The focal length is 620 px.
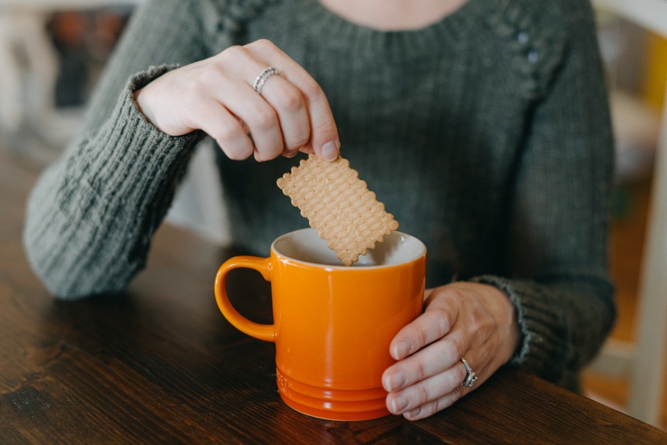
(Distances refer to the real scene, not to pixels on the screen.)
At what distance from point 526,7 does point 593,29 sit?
0.12 metres

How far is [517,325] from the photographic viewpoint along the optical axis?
65cm

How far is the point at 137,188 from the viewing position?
0.66m

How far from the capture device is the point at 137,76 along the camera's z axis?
0.61 meters

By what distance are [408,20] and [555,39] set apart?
8.4 inches

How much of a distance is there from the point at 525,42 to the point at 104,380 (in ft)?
2.33

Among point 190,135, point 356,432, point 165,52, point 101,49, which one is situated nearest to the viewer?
point 356,432

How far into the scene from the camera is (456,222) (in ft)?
3.14

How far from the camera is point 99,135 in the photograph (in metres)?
0.68

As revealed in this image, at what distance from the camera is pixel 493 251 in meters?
1.00

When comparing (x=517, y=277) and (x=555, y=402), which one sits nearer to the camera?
(x=555, y=402)

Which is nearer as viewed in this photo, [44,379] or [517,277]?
[44,379]

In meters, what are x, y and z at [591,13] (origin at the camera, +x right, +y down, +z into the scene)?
(0.39, -0.32, 0.94)

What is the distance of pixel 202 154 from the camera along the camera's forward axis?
178 centimetres

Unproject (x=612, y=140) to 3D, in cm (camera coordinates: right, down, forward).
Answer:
(42, -12, 93)

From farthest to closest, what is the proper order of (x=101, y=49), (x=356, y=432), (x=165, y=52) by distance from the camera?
1. (x=101, y=49)
2. (x=165, y=52)
3. (x=356, y=432)

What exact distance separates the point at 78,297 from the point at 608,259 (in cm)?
74

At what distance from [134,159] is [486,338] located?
394 millimetres

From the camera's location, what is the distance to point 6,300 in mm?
724

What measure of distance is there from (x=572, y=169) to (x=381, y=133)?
0.28 meters

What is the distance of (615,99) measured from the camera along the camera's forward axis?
3.39 metres

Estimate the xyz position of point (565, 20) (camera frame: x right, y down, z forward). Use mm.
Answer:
(339, -294, 899)

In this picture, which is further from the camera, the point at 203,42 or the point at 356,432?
the point at 203,42
